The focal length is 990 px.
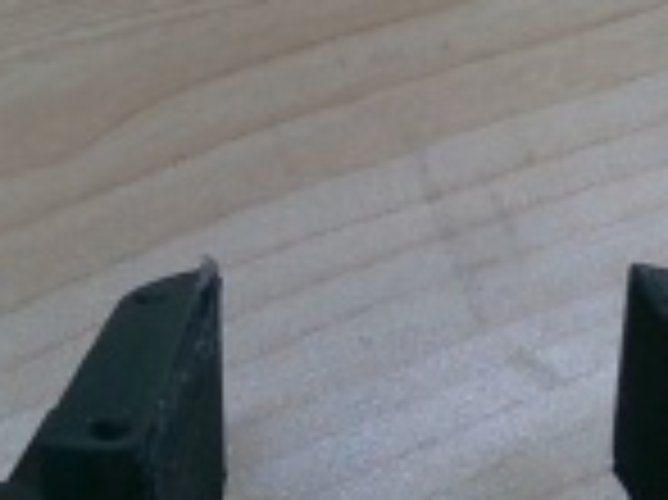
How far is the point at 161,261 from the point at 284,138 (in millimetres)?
27

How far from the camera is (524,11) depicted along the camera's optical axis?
161 millimetres

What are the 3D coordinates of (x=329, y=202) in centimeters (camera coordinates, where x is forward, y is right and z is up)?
(14.6, -0.1, 0.7)

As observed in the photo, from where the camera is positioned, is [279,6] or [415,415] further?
[279,6]

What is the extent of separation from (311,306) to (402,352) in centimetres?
1.4

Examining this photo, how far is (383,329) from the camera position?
138mm

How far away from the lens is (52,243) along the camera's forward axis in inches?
5.62

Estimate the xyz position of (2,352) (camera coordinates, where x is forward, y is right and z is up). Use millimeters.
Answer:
(136, -46, -14)

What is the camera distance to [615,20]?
0.526 ft

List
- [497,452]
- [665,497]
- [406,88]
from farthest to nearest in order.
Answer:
1. [406,88]
2. [497,452]
3. [665,497]

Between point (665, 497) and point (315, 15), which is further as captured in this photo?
point (315, 15)

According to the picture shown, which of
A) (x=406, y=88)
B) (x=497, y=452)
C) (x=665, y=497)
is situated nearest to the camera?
(x=665, y=497)

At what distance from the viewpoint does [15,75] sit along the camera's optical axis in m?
0.154

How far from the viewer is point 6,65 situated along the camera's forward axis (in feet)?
0.507

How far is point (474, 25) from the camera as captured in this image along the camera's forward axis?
0.523 ft

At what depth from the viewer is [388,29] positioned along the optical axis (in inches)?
6.24

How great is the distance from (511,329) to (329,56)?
5.2cm

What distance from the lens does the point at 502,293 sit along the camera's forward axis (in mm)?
141

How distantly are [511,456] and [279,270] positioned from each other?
4.1cm

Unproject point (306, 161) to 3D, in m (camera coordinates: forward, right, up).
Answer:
(0.149, -0.004, 0.013)

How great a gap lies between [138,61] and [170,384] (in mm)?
89

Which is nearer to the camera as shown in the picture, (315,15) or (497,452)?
(497,452)

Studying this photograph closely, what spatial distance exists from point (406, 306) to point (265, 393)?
0.92 inches
